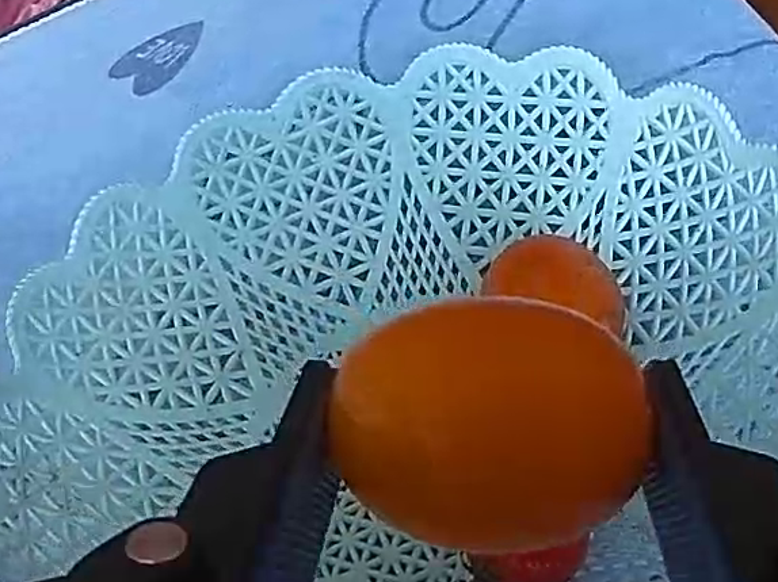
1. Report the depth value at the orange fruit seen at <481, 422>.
3.9in
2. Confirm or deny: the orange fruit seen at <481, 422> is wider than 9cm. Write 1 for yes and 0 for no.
0
